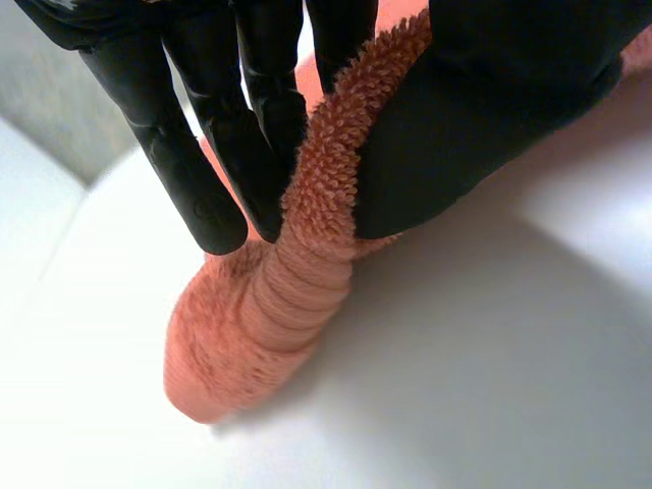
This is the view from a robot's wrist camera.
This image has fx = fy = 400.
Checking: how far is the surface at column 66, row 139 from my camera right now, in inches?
24.4 in
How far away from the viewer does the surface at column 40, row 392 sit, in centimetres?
26.5 cm
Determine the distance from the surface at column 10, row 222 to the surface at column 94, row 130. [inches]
8.7 in
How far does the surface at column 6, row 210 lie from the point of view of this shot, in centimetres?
47.6 cm
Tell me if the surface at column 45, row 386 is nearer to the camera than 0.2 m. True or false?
false
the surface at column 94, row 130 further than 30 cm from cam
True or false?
true
